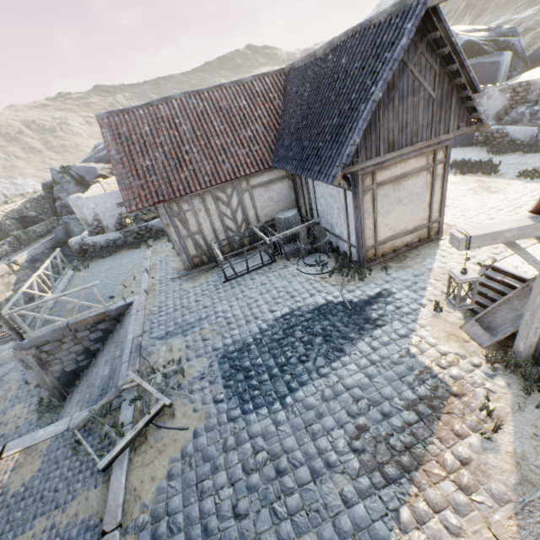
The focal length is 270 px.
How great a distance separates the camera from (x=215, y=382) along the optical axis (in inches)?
238

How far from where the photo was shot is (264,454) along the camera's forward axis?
180 inches

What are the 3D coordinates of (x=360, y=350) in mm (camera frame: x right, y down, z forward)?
(1972, 1752, 5871)

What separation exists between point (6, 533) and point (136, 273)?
8.79 meters

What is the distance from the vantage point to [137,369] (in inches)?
272

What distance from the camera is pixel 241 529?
381 centimetres

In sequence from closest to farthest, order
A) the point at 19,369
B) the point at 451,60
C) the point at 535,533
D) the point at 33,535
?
the point at 535,533
the point at 33,535
the point at 451,60
the point at 19,369

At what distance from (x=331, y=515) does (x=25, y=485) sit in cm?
568

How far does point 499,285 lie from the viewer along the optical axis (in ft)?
19.2

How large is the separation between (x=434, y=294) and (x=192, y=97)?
1107cm

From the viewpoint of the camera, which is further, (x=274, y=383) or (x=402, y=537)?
(x=274, y=383)

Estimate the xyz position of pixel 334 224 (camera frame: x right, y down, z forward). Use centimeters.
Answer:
(217, -152, 909)

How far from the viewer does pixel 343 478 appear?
159 inches

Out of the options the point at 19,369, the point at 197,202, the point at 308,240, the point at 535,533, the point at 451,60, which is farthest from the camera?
the point at 19,369

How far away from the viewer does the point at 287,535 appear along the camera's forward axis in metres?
3.65

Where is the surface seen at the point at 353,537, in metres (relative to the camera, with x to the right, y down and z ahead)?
(1.08, 3.46, 3.48)

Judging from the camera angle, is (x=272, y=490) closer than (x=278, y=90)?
Yes

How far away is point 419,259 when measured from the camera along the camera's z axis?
8.11 meters

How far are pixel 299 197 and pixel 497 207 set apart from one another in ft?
23.3

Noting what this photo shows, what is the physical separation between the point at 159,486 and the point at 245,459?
1.50 m

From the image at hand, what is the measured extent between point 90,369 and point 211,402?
23.6ft

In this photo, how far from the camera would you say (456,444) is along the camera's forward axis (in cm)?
407
